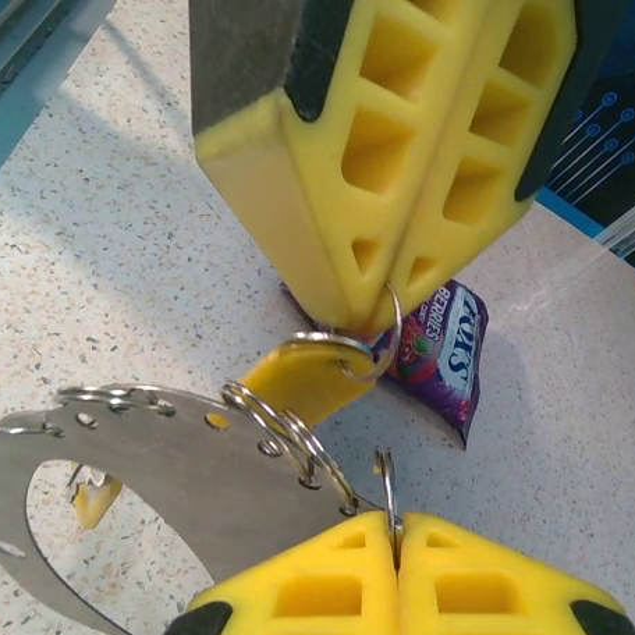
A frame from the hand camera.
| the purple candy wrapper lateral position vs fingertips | 2.6 centimetres right |
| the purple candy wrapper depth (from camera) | 35.9 centimetres |
